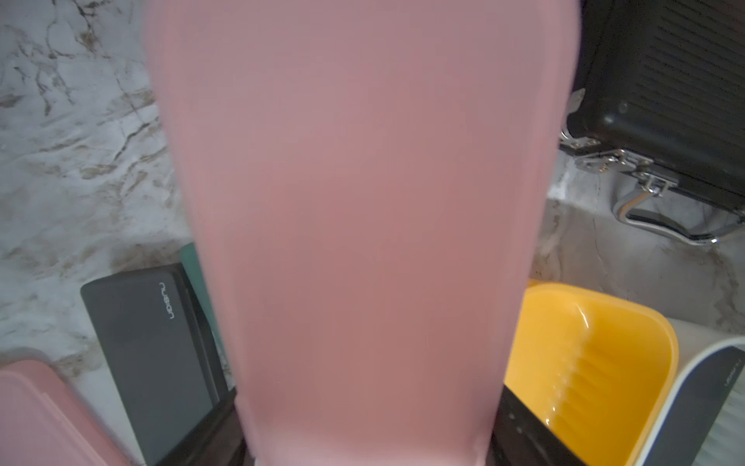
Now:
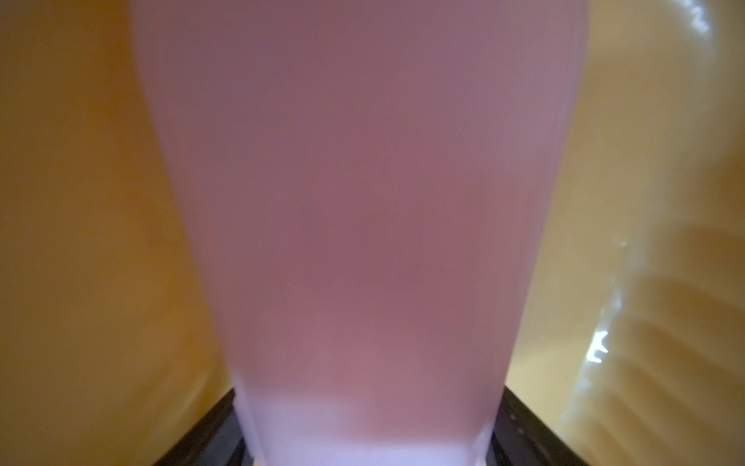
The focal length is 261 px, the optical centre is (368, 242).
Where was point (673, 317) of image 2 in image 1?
[582, 370]
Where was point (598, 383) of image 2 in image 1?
[561, 396]
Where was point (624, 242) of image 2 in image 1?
[570, 344]
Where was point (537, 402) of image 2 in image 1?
[539, 403]
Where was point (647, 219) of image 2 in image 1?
[576, 338]
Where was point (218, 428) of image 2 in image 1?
on the gripper
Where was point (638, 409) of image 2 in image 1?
[573, 403]
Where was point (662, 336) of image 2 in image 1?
[580, 376]
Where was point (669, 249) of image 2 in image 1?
[581, 349]
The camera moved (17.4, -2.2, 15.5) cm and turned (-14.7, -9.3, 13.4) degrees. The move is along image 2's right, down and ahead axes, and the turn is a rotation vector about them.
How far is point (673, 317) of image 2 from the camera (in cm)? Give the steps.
In image 1: (582, 370)
Lens distortion: small, but non-square pixels can throw off triangulation
Estimated depth: about 7.3 cm
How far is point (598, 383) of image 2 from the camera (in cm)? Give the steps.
In image 1: (561, 396)
Lens distortion: small, but non-square pixels can throw off triangulation
Estimated depth: about 9.3 cm
